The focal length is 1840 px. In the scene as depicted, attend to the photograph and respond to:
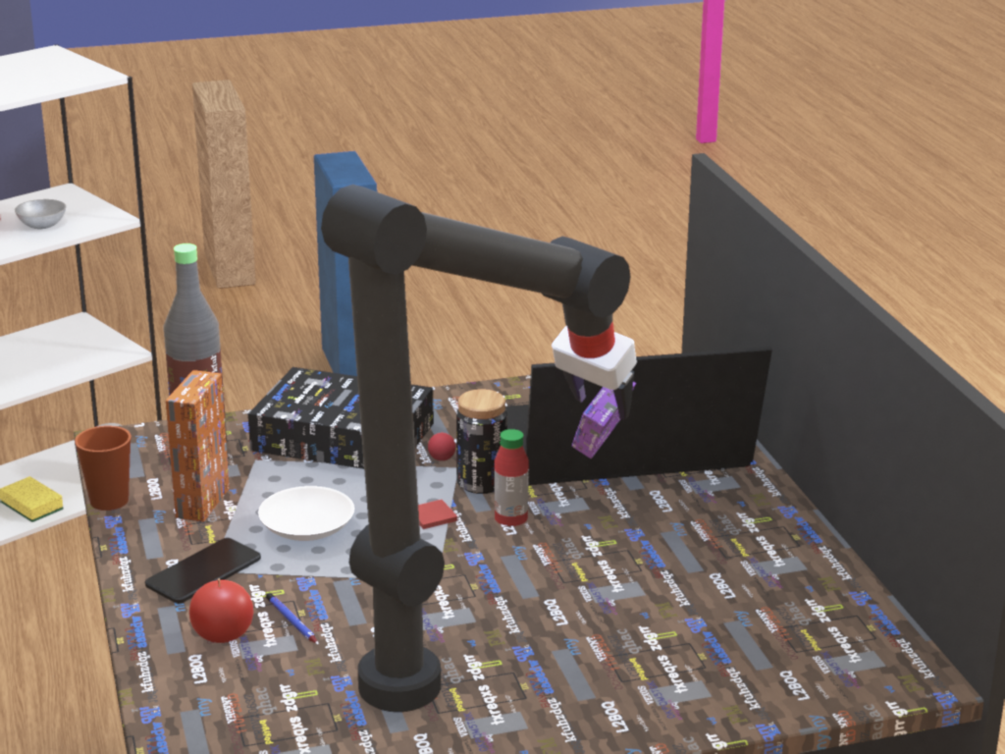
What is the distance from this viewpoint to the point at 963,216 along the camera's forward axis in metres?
5.140

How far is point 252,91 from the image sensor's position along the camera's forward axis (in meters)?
6.136

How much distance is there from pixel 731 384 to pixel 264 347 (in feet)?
6.818

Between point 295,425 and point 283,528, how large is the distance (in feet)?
0.665

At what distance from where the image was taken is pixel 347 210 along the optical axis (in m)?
1.819

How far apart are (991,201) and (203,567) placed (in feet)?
11.477

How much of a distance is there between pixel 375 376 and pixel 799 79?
4658 millimetres

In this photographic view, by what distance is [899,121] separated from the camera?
5.888 meters

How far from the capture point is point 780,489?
2.522 m

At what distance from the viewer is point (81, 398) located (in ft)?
13.507

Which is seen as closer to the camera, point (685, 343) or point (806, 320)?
point (806, 320)

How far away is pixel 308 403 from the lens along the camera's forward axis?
2.610 metres

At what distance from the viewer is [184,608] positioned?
2.254m

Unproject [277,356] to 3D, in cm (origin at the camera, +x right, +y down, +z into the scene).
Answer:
(-52.7, -4.7, 431.2)

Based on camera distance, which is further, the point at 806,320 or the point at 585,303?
the point at 806,320

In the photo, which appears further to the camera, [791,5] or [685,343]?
[791,5]

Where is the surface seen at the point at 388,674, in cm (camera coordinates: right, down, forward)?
(-12.8, 33.4, 206.7)
